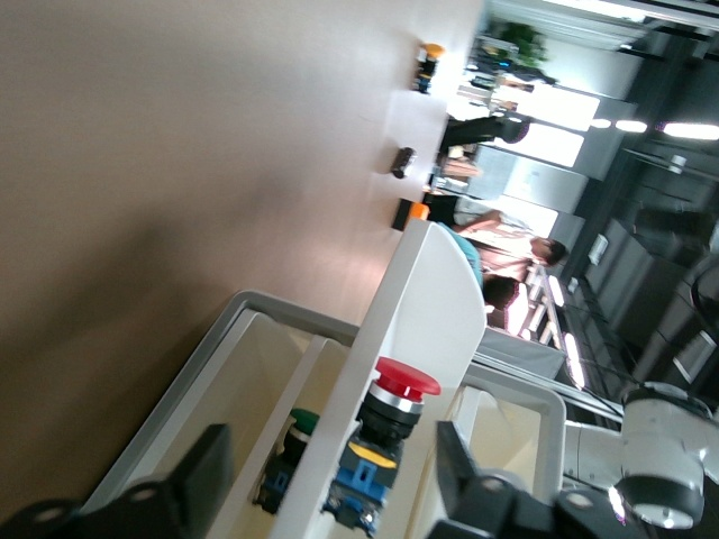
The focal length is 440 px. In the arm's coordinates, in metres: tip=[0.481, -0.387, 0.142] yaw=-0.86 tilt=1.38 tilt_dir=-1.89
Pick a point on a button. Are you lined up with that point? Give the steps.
Button: at (387, 421)
Going straight down, the gripper lands at: (16, 313)
Offset right in the image ≈ 0.019 m
Offset up in the image ≈ -0.042 m
Image right, in the arm's axes = (cos(yaw), sin(yaw)) = (cos(-0.86), sin(-0.86)) = (0.652, -0.758)
Image up, in the arm's axes = (-sin(yaw), cos(yaw)) = (0.758, 0.652)
Move = offset right * image right + offset up * image up = 0.019 * (0.652, -0.758) + (-0.042) * (0.758, 0.652) = (-0.019, -0.042) m
Target = tip + move = (0.481, -0.387) + (-0.019, -0.042) = (0.462, -0.429) m
Length of the move = sqrt((-0.019)^2 + (-0.042)^2) = 0.046 m
Lined up (within 0.02 m)? 0.046 >= 0.02, so no
